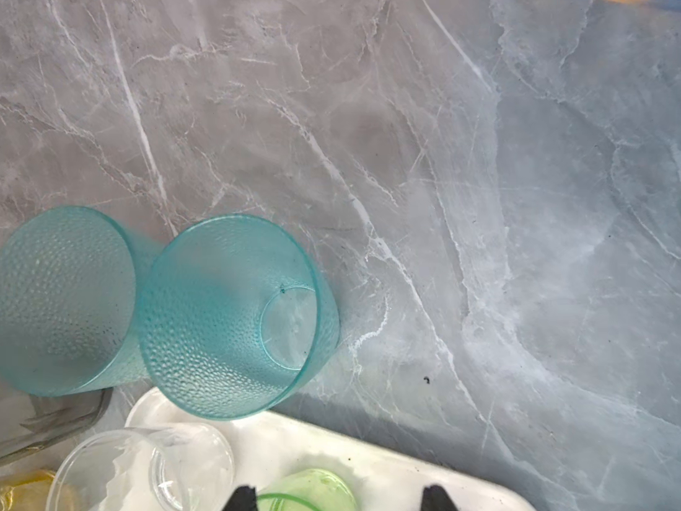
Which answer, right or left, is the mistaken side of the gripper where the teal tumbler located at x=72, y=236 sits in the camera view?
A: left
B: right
B
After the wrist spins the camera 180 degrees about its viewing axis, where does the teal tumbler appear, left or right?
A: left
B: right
B
